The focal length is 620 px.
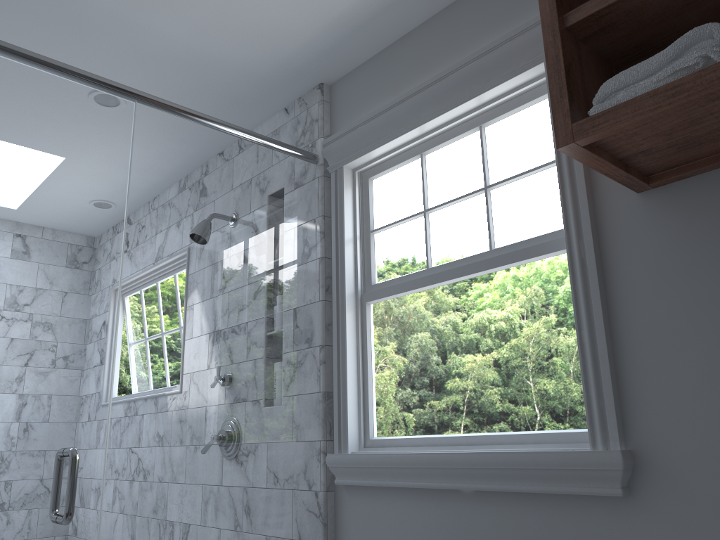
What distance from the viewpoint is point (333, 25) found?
215 centimetres

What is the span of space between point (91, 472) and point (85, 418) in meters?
0.57

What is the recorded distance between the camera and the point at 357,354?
2145mm

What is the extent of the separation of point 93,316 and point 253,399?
2.15m

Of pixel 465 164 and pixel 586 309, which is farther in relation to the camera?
pixel 465 164

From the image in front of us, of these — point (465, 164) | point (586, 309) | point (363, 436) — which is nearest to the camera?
point (586, 309)

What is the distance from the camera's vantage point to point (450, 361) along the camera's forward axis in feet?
46.5

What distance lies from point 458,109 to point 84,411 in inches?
196

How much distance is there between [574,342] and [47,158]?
10.9 m

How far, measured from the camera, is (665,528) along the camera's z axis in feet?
4.27

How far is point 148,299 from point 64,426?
1353 millimetres

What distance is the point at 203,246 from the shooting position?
611 cm

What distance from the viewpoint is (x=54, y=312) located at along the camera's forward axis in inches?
237

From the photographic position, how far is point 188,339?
554cm

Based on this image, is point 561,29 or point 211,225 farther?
point 211,225

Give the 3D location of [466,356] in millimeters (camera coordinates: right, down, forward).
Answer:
(2409, 1964, 14100)

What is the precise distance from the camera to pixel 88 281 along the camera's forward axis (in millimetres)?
6422

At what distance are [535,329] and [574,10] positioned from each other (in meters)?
13.2

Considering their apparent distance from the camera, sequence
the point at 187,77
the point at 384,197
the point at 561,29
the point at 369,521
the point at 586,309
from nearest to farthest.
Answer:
the point at 561,29 → the point at 586,309 → the point at 369,521 → the point at 187,77 → the point at 384,197

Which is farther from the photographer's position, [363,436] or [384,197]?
[384,197]

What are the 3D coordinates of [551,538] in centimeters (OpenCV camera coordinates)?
(46, 64, 148)

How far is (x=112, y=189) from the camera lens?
6340mm

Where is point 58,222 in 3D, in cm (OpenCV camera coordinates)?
(-310, -49, 641)
